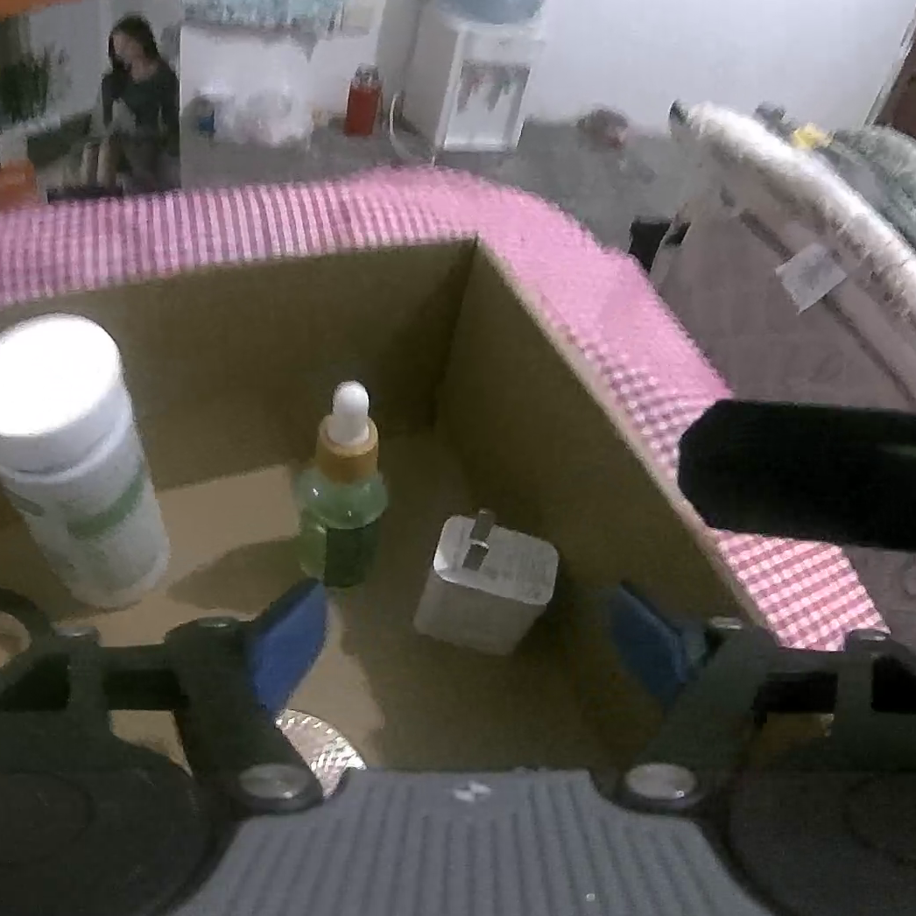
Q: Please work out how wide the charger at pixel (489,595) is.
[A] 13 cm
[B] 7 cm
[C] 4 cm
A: [C]
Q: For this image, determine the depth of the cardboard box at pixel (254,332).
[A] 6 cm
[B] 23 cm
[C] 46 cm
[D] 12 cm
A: [B]
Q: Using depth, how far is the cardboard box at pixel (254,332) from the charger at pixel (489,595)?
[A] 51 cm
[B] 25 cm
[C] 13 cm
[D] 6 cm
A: [C]
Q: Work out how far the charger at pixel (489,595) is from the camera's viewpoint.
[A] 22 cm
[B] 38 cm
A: [A]
